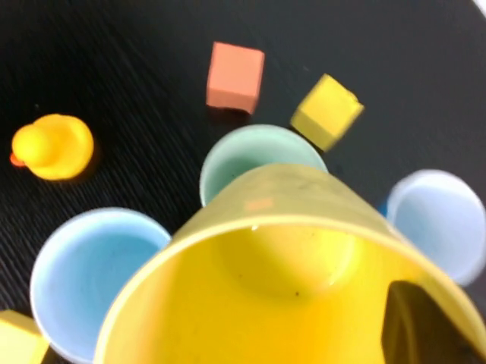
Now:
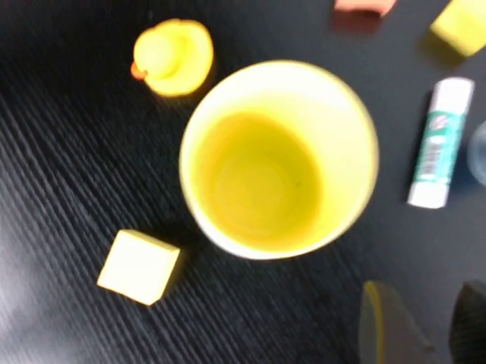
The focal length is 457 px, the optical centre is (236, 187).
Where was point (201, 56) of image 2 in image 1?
[81, 147]
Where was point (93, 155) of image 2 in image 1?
out of view
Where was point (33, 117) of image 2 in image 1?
out of view
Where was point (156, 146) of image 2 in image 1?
[37, 227]
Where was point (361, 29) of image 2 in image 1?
[232, 125]
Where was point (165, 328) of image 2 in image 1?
out of view
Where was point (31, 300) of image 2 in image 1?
out of view
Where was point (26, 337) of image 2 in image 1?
out of view
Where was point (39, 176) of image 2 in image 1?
out of view
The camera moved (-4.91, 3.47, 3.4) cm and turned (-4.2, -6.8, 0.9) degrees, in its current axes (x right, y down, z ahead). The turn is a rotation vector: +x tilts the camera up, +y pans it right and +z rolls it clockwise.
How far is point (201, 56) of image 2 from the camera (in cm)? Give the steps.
Same point in image 1: (81, 147)
Lens distortion: small
Corrected for the turn = (81, 147) rotated by (4.2, 6.8, -0.9) degrees = (137, 117)
Disparity in x = 137 - 201 = -64 px
Pixels from centre = 137 - 236 = -99 px
Depth = (focal length * move right - pixels from centre * move ahead) / disparity = (457 * (-4.91) - (-99) * 3.4) / (-64) = (-2243.87 - (-336.6)) / (-64) = -1907.27 / (-64) = 29.8 cm
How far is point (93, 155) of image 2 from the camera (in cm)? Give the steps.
Same point in image 1: out of view, so can't triangulate
Depth ~ 32.4 cm
